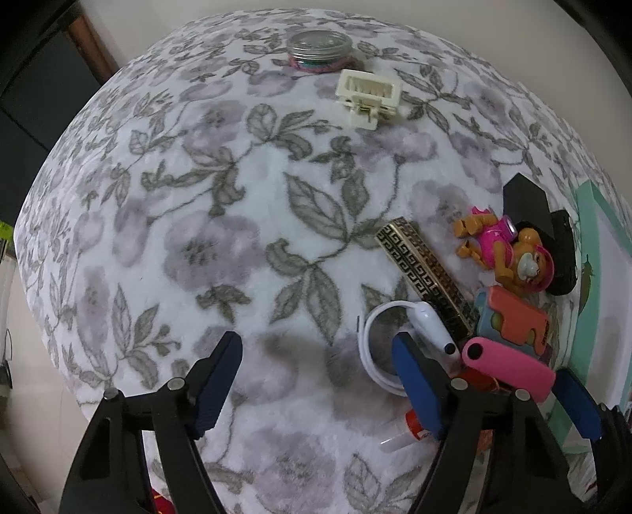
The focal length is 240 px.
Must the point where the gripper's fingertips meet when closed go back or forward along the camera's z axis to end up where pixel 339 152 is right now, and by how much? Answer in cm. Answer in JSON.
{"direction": "forward", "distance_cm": 2.7}

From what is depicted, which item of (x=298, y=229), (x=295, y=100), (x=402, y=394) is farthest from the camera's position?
(x=295, y=100)

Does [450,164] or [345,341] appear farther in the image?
[450,164]

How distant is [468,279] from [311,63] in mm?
236

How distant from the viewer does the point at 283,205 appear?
0.492ft

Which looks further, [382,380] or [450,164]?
[450,164]

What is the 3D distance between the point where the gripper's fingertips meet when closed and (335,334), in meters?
0.012

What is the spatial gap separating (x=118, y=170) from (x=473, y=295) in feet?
1.078

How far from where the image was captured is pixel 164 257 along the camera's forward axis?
0.146 meters

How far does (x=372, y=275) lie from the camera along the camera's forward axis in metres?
0.137

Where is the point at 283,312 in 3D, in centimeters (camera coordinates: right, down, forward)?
(-1.8, 2.3, 13.5)

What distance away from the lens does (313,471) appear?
0.364 ft

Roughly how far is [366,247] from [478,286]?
81 millimetres

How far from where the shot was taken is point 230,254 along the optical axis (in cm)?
14.4

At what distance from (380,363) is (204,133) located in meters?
0.222

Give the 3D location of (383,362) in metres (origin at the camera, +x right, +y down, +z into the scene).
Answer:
(0.039, 0.051, 0.126)

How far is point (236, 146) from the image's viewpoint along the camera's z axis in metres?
0.165

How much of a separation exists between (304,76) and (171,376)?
0.281 meters

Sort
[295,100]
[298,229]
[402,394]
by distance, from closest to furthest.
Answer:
[402,394] < [298,229] < [295,100]

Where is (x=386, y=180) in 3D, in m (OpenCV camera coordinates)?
(0.049, -0.061, 0.151)

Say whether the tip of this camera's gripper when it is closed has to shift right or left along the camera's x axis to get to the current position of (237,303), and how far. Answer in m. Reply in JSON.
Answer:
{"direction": "left", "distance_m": 0.045}

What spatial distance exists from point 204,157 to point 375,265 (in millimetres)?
154

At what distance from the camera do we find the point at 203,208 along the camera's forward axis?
0.501 ft

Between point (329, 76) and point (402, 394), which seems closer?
point (402, 394)

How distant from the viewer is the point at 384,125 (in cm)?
16.3

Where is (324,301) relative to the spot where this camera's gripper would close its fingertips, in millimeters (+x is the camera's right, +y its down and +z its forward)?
(6, -18, 5)

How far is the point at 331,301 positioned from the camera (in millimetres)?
135
